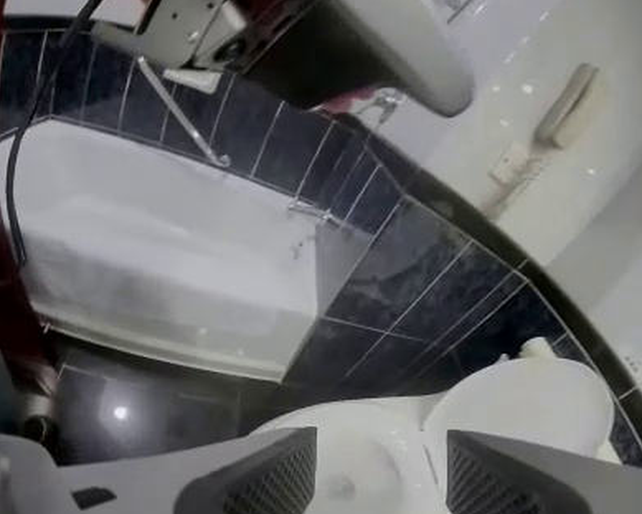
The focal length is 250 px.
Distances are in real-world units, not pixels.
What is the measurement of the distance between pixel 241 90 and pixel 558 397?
148.0 centimetres

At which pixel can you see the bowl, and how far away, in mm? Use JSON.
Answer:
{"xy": [347, 498], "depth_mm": 486}

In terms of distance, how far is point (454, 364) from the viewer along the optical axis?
815 millimetres

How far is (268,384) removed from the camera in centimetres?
88.8

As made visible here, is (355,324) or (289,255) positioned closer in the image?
(355,324)

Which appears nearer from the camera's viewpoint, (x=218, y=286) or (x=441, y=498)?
(x=441, y=498)

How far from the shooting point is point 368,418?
0.516 metres

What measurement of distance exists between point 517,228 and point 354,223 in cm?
45.2

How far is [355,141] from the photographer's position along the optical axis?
1029mm

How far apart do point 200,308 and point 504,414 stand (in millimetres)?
841

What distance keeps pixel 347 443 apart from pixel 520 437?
16.61 inches

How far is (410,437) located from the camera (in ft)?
1.608

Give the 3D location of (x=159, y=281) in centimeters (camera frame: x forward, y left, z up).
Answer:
(63.1, 42.7, -5.0)

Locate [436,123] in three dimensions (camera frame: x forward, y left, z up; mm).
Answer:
(473, -228, 294)

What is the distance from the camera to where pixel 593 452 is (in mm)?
191

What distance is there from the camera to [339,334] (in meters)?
0.759

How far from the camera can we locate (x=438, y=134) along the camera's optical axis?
454 mm

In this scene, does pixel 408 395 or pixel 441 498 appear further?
pixel 408 395
